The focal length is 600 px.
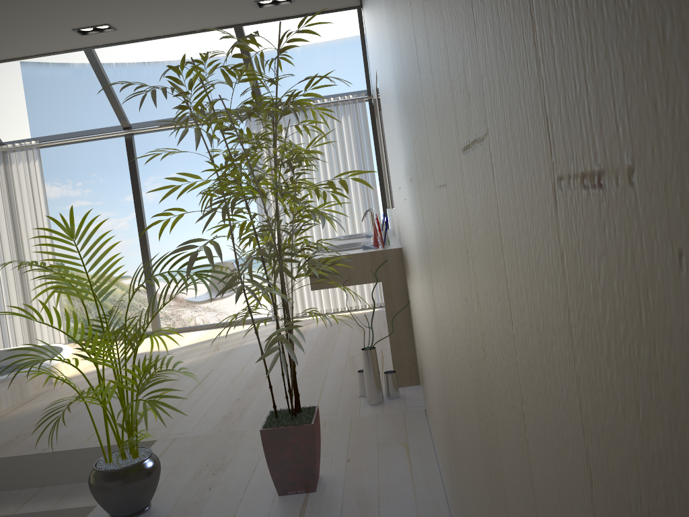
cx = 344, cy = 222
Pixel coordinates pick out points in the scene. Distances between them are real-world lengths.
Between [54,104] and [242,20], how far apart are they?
452 inches

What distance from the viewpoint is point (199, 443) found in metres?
2.87

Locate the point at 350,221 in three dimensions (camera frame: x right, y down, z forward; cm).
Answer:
(6, -2, 583)

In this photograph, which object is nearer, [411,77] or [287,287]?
[411,77]

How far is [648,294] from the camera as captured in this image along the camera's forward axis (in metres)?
0.26

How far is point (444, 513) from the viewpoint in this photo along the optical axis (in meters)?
1.95

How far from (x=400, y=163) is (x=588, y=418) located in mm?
1874

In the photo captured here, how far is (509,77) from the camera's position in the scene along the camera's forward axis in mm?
448

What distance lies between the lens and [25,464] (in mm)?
3035

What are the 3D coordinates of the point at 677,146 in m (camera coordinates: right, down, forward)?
(0.12, -0.03, 0.22)

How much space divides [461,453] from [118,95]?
626 inches

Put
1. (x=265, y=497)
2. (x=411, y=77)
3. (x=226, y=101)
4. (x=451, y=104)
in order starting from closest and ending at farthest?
(x=451, y=104)
(x=411, y=77)
(x=265, y=497)
(x=226, y=101)

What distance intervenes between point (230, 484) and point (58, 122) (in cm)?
1444

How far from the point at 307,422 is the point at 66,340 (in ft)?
15.4

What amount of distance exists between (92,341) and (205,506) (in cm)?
76

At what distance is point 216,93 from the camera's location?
634 inches

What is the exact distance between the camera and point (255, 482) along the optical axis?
2.37 m

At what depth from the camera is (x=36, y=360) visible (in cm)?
207

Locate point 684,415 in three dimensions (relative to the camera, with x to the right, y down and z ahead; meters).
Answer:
(0.14, 0.08, 0.24)

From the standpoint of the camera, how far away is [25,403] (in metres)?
4.06

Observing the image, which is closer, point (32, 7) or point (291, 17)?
point (32, 7)

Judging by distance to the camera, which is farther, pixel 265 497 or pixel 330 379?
pixel 330 379

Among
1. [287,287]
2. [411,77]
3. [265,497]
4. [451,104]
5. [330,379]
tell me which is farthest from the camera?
[287,287]
